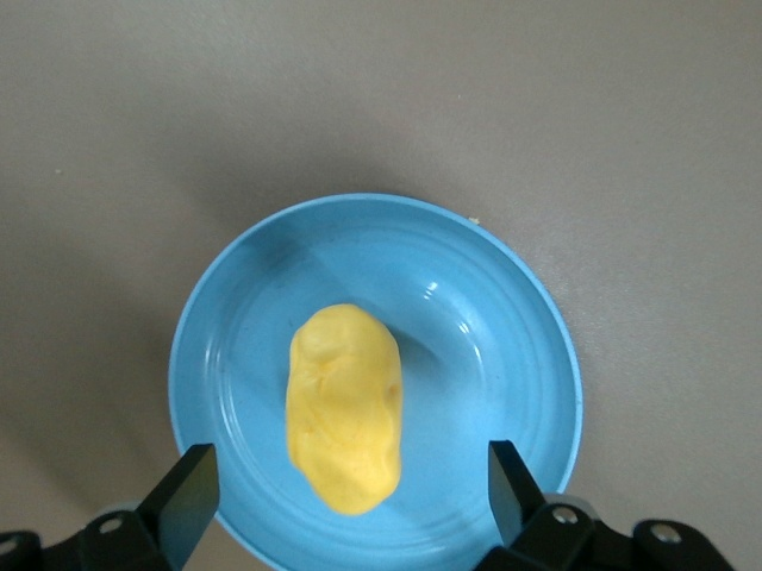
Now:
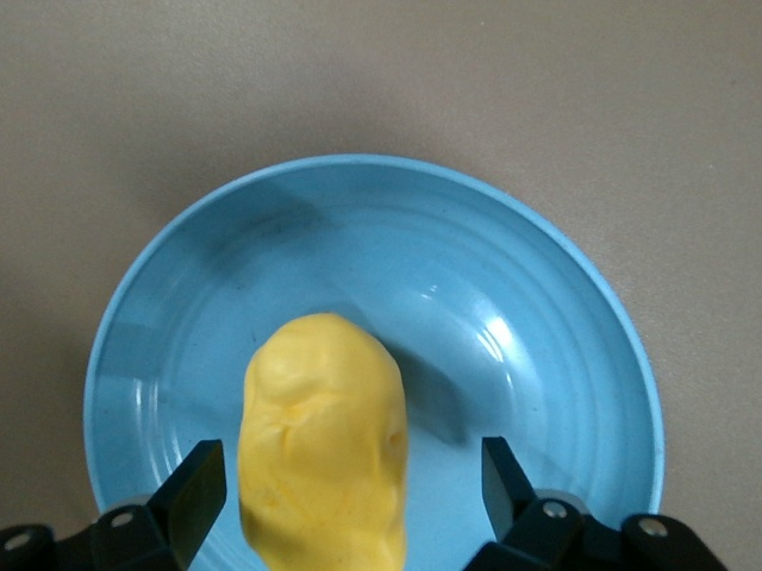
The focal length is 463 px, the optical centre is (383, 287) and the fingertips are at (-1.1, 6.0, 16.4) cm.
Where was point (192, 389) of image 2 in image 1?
[243, 360]
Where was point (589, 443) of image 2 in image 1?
[536, 400]
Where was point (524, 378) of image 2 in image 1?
[489, 354]
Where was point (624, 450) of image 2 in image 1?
[558, 403]
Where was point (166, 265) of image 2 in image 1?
[229, 270]
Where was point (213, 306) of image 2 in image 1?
[260, 300]
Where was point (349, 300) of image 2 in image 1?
[361, 295]
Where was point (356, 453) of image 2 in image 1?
[366, 397]
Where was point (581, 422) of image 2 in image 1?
[530, 385]
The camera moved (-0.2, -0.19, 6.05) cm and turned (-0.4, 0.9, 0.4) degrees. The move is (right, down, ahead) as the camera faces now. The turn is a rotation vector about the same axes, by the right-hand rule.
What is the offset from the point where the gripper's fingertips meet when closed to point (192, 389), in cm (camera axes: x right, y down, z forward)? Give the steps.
Same point in image 1: (243, 360)
Lens distortion: small
With the camera's turn undone = (243, 360) rotated by (0.4, -0.9, -0.4) degrees = (236, 358)
Shift in x = 236 - 192 = 44 px
Pixels from centre = 236 - 383 = -147 px
Depth = (focal length * move right - pixels from centre * move ahead) / shift = (463 * (-0.2) - (-147) * 6.05) / 44 = (-92.6 - (-889.35)) / 44 = 796.75 / 44 = 18.1 cm
Right of the camera = (x - centre x) * depth / focal length = (192 - 383) * 18.1 / 463 = -7.5 cm
Down from the camera = (y - centre y) * depth / focal length = (389 - 287) * 18.1 / 463 = 4.0 cm
From the fingertips = (right, down, depth) - fingertips = (-7.5, 4.0, 18.1) - (-1.1, 6.0, 16.4) = (-6.4, -2.0, 1.7) cm
Between the fingers? no
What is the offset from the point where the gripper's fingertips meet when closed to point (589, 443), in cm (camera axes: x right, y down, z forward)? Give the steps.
Same point in image 1: (536, 400)
Lens distortion: small
With the camera's turn undone = (536, 400) rotated by (0.4, -0.9, -0.4) degrees = (528, 395)
Shift in x = 528 - 589 = -61 px
Pixels from centre = 528 - 383 = 145 px
Depth = (focal length * move right - pixels from centre * move ahead) / shift = (463 * (-0.2) - 145 * 6.05) / (-61) = (-92.6 - 877.25) / (-61) = -969.85 / (-61) = 15.9 cm
Right of the camera = (x - centre x) * depth / focal length = (589 - 383) * 15.9 / 463 = 7.1 cm
Down from the camera = (y - centre y) * depth / focal length = (443 - 287) * 15.9 / 463 = 5.4 cm
From the fingertips = (right, down, depth) - fingertips = (7.1, 5.4, 15.9) - (-1.1, 6.0, 16.4) = (8.2, -0.6, -0.5) cm
Between the fingers? no
